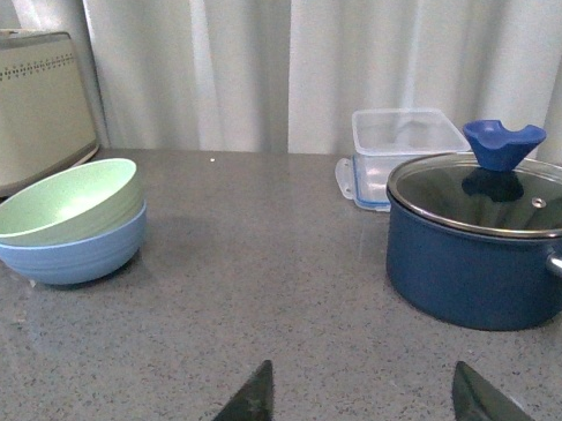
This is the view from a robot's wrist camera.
For the fingertips to be even with the green bowl located at [55, 207], the arm must advance 14 in.
In this image, the depth of the blue bowl located at [89, 258] is roughly 15 in.
To line up with the green bowl located at [55, 207], the gripper must shift left.
